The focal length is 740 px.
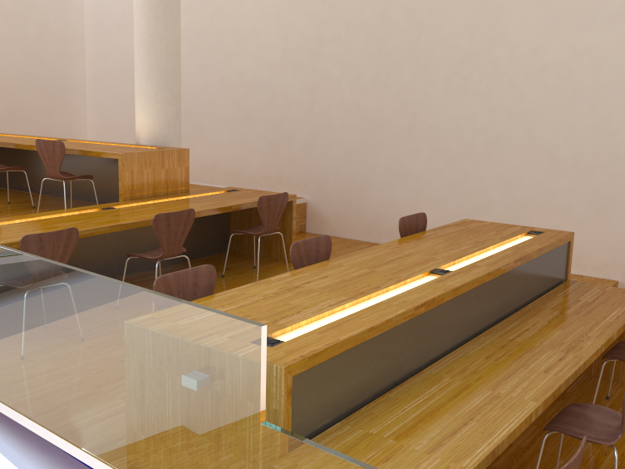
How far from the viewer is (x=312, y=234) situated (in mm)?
7859

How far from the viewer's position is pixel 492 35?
652cm

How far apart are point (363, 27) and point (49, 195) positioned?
11.9ft

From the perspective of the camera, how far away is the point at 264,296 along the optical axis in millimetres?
3203

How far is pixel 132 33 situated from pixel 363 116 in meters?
3.50

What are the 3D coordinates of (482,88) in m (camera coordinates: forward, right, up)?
(6.64, 1.51, 1.30)

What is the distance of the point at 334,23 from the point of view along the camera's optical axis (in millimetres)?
7404

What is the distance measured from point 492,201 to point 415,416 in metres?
4.24

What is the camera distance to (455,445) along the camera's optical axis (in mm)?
2578

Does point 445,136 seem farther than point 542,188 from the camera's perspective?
Yes

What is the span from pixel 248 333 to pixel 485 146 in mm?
4855

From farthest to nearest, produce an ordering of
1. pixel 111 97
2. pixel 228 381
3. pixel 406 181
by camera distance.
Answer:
pixel 111 97
pixel 406 181
pixel 228 381

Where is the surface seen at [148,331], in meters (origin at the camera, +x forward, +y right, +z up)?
(2.63, -0.59, -0.35)

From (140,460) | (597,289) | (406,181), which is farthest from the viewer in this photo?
(406,181)

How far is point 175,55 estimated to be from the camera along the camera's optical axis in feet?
21.8

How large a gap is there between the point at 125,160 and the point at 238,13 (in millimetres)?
3022

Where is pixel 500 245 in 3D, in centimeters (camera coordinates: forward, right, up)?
(455, 114, -7)

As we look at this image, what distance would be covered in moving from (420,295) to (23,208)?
15.4ft

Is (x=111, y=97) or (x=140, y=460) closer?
(x=140, y=460)

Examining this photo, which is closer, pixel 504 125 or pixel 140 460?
pixel 140 460

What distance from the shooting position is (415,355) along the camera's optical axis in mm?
3226

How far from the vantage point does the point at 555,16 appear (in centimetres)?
620

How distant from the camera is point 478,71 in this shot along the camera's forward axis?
664cm
